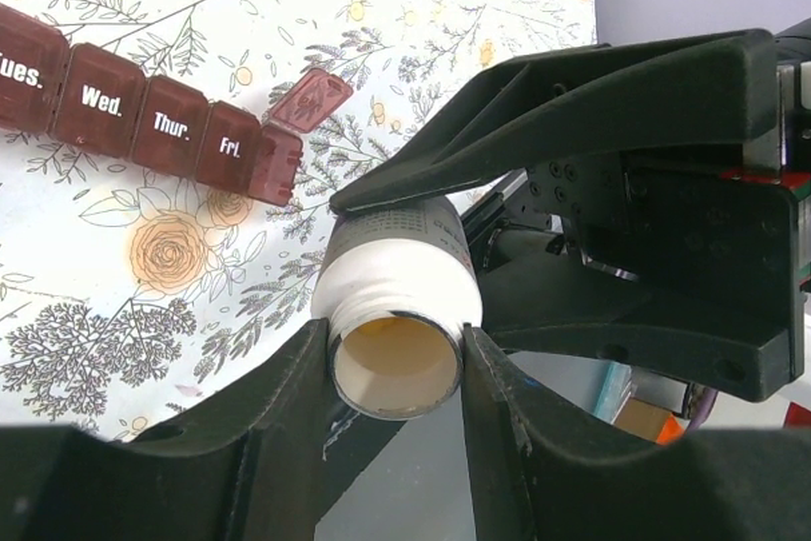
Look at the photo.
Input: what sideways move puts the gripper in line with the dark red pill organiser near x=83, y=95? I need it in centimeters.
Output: 12.1 centimeters to the left.
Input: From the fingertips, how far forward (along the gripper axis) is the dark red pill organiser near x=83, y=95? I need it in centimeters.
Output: 9.7 centimeters.
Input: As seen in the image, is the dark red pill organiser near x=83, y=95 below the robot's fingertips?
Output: No.
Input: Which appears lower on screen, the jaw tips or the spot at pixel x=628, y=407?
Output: The spot at pixel x=628, y=407.
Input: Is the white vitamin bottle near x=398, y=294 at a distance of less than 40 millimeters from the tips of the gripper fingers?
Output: Yes.
